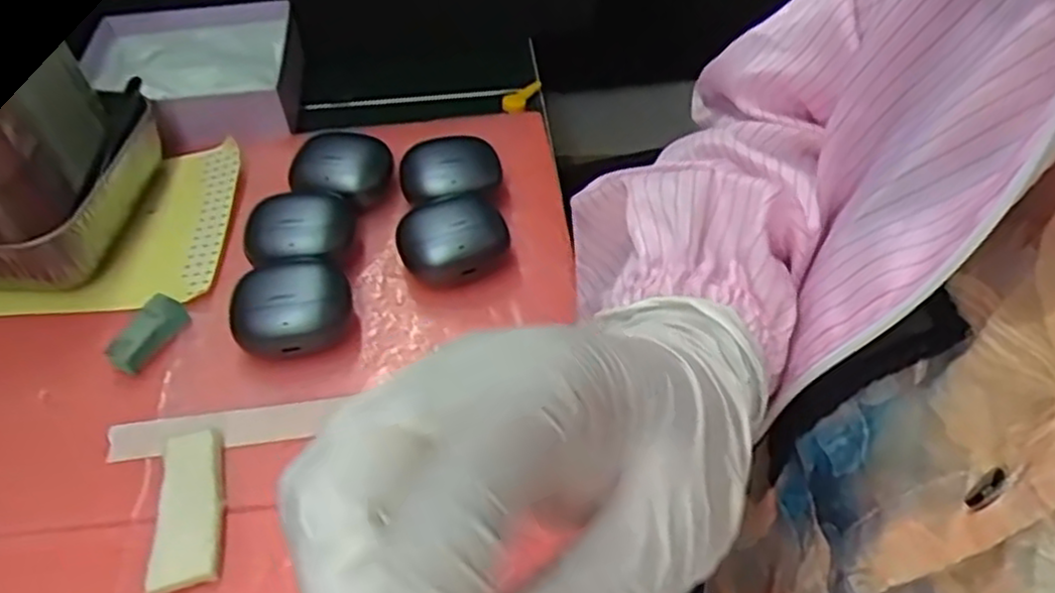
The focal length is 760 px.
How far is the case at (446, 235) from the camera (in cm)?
39.7
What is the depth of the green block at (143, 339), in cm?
36.5
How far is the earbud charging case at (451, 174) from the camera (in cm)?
42.9
